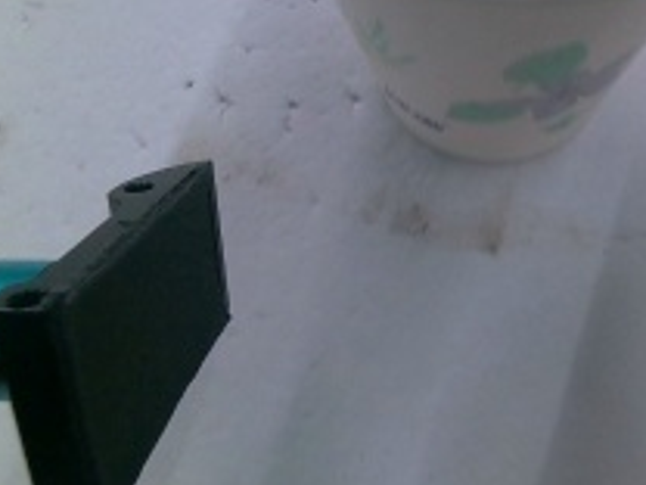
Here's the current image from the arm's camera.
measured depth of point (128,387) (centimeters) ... 8.2
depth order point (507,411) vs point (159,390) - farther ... point (507,411)
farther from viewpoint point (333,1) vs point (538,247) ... point (333,1)
